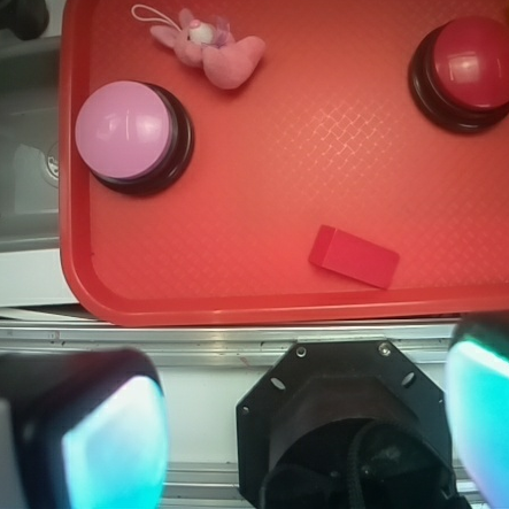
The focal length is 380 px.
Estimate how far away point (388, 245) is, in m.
0.294
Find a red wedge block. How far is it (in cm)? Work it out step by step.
Pixel: (354, 256)
Edges: (314, 242), (393, 273)
Apparent size = √((393 - 314)² + (273 - 242)²) = 85 px
Actual size ≈ 6.5 cm
Depth = focal length × actual size / apparent size = 380 × 6.5 / 85 = 29.1 cm
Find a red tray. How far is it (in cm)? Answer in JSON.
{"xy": [307, 303], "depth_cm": 28.5}
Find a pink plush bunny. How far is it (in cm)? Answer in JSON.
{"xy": [220, 52], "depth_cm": 26.6}
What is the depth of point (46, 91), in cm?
30.9
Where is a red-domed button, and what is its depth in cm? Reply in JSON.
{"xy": [472, 67], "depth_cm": 26.8}
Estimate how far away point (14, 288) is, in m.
0.299
